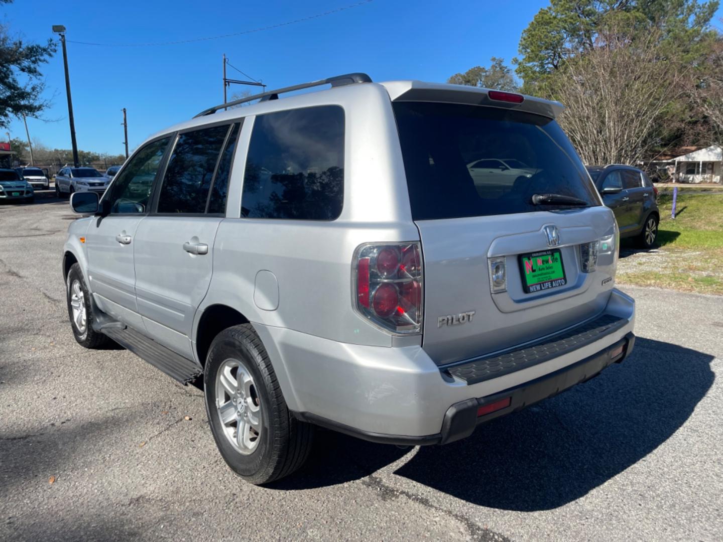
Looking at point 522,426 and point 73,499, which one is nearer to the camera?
point 73,499

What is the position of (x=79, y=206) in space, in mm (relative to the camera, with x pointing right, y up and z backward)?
(-2315, 530, -4410)

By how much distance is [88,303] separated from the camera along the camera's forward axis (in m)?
4.73

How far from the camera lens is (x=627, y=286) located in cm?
773

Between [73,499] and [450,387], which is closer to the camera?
[450,387]

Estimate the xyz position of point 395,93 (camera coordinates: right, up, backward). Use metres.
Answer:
(0.15, 0.80, -2.44)

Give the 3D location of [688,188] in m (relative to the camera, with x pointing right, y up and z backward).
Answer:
(18.38, 4.65, -30.22)

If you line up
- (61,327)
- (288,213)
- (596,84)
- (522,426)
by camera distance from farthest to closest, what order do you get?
1. (596,84)
2. (61,327)
3. (522,426)
4. (288,213)

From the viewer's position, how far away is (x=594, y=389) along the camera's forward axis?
410cm

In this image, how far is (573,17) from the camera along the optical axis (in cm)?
4188

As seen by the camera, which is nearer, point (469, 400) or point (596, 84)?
point (469, 400)

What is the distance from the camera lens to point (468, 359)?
238 cm

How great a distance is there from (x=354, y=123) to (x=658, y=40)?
28.9 m

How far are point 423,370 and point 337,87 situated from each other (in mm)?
1473

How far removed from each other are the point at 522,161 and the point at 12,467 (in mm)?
3313

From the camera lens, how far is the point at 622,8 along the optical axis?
42.8 metres

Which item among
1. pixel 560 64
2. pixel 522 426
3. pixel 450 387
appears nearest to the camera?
pixel 450 387

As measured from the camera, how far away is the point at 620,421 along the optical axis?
3.56 meters

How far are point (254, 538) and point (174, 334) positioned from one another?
4.75 feet

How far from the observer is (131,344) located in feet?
12.6

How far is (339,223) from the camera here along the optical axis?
7.58ft

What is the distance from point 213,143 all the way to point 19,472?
2.16 meters

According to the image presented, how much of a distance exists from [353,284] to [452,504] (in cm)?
131
